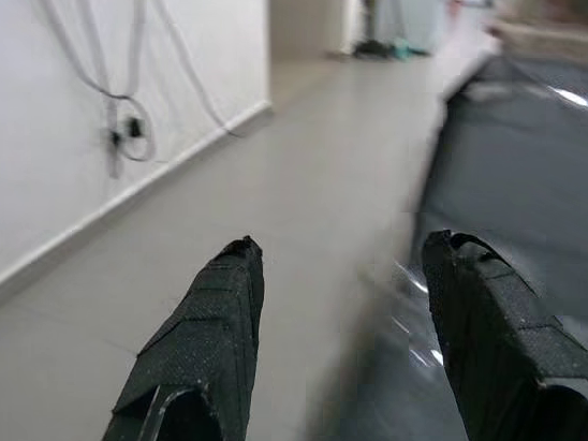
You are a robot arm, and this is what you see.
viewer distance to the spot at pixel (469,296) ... 77 millimeters
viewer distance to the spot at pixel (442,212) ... 303 millimeters
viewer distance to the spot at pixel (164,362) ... 63 millimeters
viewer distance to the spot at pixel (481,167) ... 358 millimeters
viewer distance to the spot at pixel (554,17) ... 915 millimeters
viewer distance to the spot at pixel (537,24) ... 931 millimeters
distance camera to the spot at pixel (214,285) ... 80 millimeters
